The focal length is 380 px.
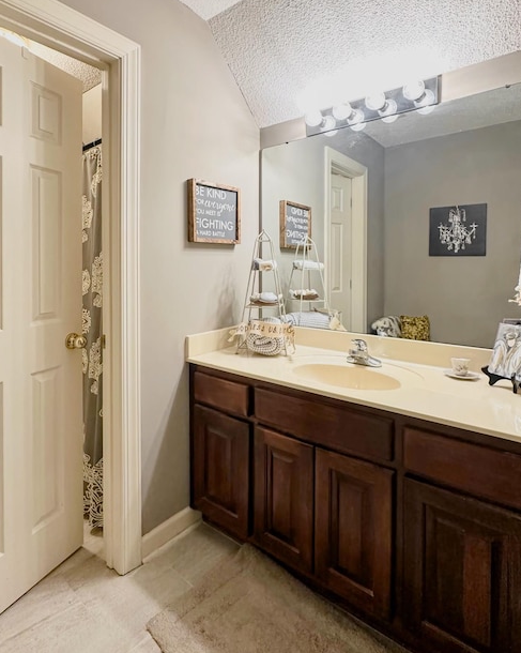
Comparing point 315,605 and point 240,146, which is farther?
point 240,146

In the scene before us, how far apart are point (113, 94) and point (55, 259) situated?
2.28 feet

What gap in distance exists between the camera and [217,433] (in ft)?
5.74

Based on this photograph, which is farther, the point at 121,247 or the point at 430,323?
the point at 430,323

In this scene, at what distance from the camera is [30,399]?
4.66 ft

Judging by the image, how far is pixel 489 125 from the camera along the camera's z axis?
1.50m

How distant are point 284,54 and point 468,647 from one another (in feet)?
7.68

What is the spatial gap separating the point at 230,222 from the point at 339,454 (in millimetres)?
1207

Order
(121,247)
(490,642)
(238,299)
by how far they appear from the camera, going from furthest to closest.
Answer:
(238,299) → (121,247) → (490,642)

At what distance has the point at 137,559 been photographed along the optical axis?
64.7 inches

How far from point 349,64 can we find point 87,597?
98.5 inches

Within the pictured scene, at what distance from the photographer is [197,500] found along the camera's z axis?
187 centimetres

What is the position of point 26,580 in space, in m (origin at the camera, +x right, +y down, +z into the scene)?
(-0.90, 0.96, 1.47)

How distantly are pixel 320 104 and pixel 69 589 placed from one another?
2.42 meters

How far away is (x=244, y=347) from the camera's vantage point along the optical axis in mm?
1889

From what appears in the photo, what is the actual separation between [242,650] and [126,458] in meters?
0.75

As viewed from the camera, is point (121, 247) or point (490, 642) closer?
point (490, 642)

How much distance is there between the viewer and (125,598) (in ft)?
4.89

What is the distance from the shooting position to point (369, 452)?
129 cm

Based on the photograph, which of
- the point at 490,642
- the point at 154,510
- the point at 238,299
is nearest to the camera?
the point at 490,642

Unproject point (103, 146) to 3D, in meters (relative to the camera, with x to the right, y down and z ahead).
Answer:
(-0.64, -0.73, 1.44)

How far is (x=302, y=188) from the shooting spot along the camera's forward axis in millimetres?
2026

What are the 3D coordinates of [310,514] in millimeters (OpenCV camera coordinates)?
(178, 682, 1467)
